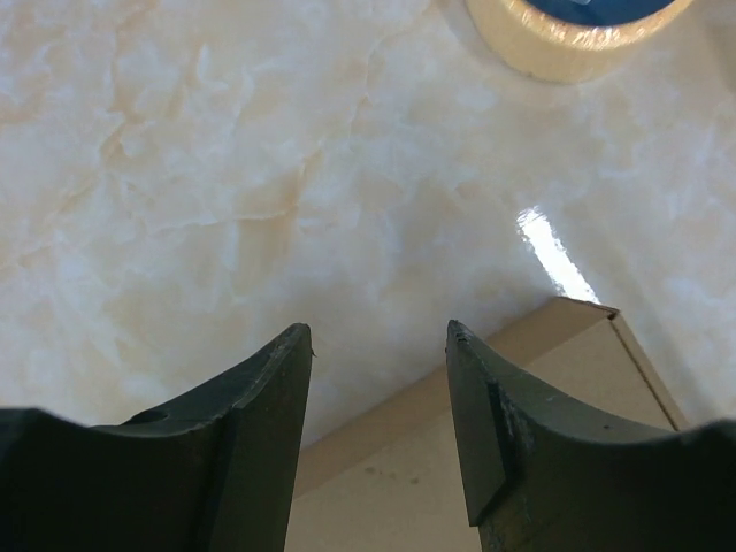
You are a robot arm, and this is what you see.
camera to the surface at (8, 170) distance pls
Answer in cm. No need to be exact.
Answer: That's 24cm.
Need depth of the surface at (163, 121) from the camera. Answer in cm. No need to be exact.
Answer: It's roughly 23cm from the lens.
So how far away from us is the surface at (374, 411) in this picture in cm? No need to be exact.
Answer: Approximately 23cm.
The surface at (611, 418) closer than the surface at (12, 354)?
Answer: yep
So how far away from us is the surface at (374, 237) in this picture in cm? No need to be exact.
Answer: It's about 23cm away.
